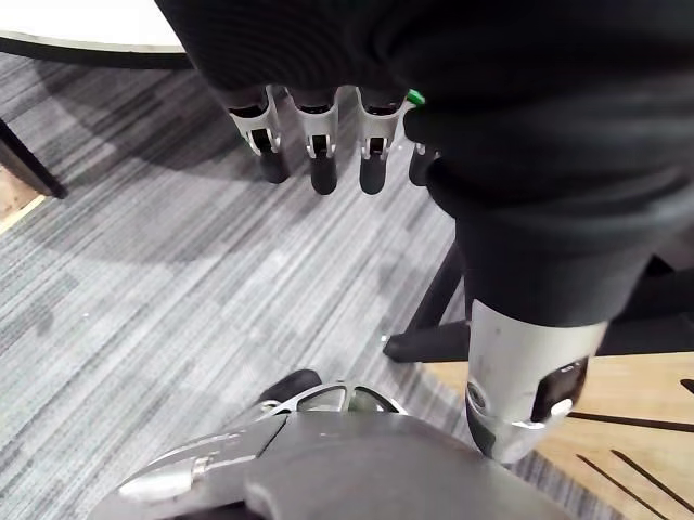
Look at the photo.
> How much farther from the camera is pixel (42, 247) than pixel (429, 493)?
41.0 cm.
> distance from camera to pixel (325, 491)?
The depth is 9.7 cm.
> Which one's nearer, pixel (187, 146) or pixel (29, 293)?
Pixel (29, 293) is nearer the lens.
